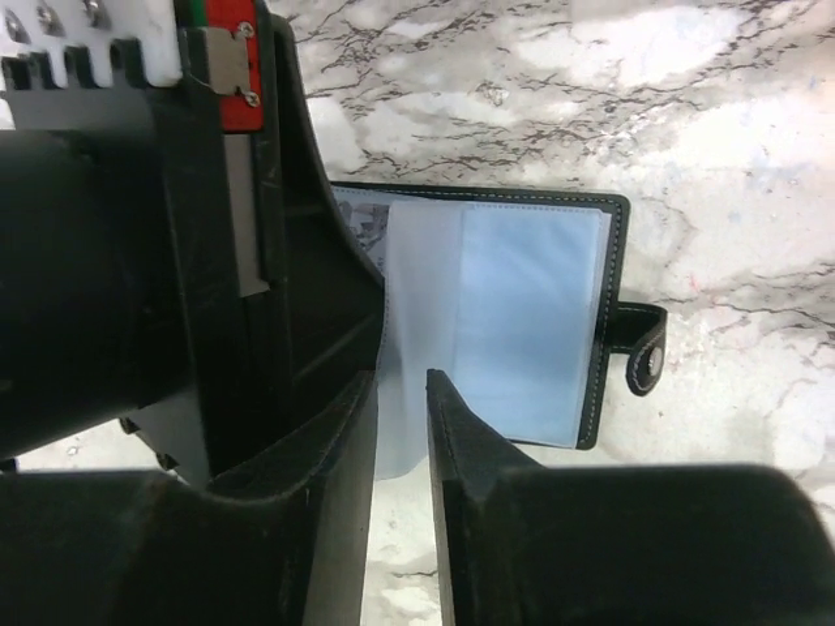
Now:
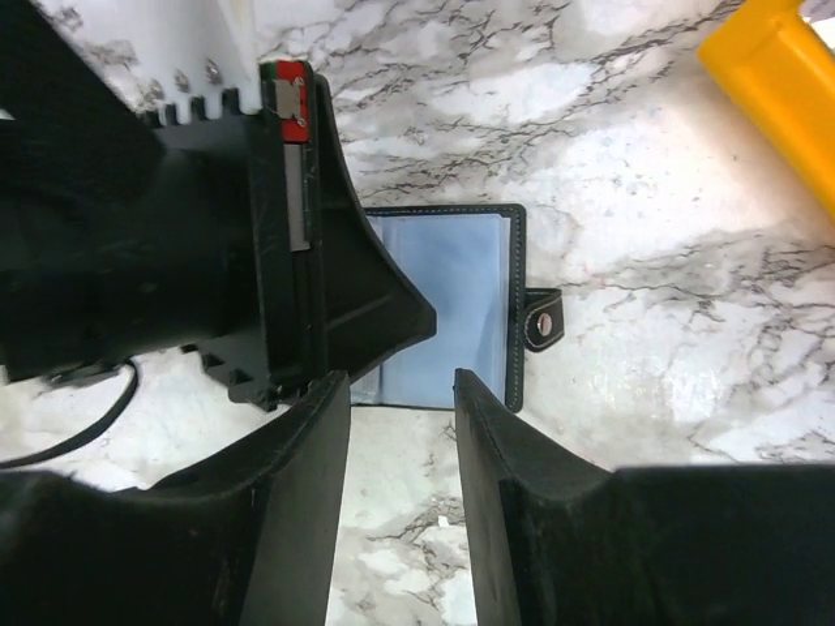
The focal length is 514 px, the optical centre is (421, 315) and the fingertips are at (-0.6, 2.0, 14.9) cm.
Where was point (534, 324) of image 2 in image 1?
[645, 361]
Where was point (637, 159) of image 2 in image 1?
[781, 147]
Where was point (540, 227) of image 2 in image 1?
[643, 226]
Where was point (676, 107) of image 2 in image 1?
out of view
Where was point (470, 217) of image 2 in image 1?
[560, 209]
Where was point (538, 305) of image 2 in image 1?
[650, 338]
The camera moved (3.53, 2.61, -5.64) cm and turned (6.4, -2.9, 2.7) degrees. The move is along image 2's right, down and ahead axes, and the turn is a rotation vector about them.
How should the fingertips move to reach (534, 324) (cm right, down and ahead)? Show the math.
Match in image 1: (645, 361)
Lens distortion: small
Corrected for the turn = (645, 361) rotated by (-6.4, 2.9, -2.7) degrees = (684, 410)
Parallax in x = 684 - 534 = 150 px
Pixels from centre = 684 - 421 = 263 px
Depth = (focal length · move right - pixels from centre · move ahead) / parallax = (514 · 3.53 - 263 · (-5.64)) / 150 = (1814.42 - (-1483.32)) / 150 = 3297.74 / 150 = 22.0 cm
Right of the camera = (x - centre x) · depth / focal length = (534 - 421) · 22.0 / 514 = 4.8 cm
Down from the camera = (y - centre y) · depth / focal length = (324 - 315) · 22.0 / 514 = 0.4 cm
Offset = (right, down, depth) - fingertips = (4.8, 0.4, 22.0) - (-0.6, 2.0, 14.9) = (5.4, -1.6, 7.1) cm
If I closed now, would that point be between the fingertips? no
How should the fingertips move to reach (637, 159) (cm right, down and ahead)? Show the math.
Match in image 1: (781, 147)
Lens distortion: small
Corrected for the turn = (781, 147) rotated by (-6.4, 2.9, -2.7) degrees = (802, 186)
Parallax in x = 802 - 637 = 165 px
Pixels from centre = 802 - 421 = 381 px
Depth = (focal length · move right - pixels from centre · move ahead) / parallax = (514 · 3.53 - 381 · (-5.64)) / 165 = (1814.42 - (-2148.84)) / 165 = 3963.26 / 165 = 24.0 cm
Right of the camera ≈ 10.2 cm
Down from the camera ≈ -7.4 cm
Offset = (right, down, depth) - fingertips = (10.2, -7.4, 24.0) - (-0.6, 2.0, 14.9) = (10.8, -9.4, 9.1) cm
If I closed now, would that point be between the fingertips? no
